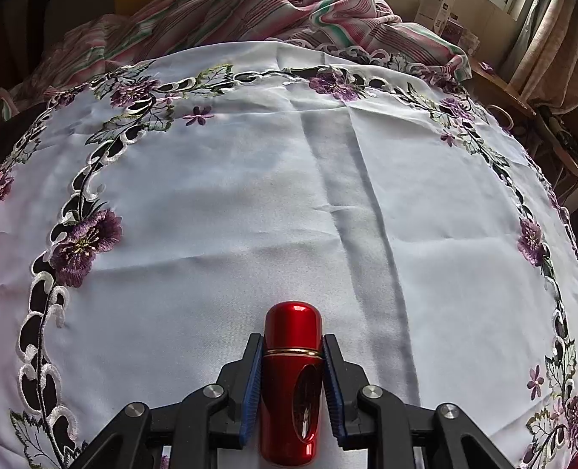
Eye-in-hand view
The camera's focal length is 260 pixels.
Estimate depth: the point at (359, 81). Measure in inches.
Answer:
~10.9in
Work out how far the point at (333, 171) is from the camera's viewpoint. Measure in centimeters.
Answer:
~18.5cm
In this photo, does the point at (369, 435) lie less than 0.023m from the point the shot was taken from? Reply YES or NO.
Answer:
NO
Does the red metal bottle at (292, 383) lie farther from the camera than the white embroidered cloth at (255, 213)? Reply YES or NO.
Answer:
NO
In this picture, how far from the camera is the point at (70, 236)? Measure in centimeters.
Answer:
~13.4cm
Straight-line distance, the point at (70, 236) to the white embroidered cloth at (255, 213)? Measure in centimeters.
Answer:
~13.3cm
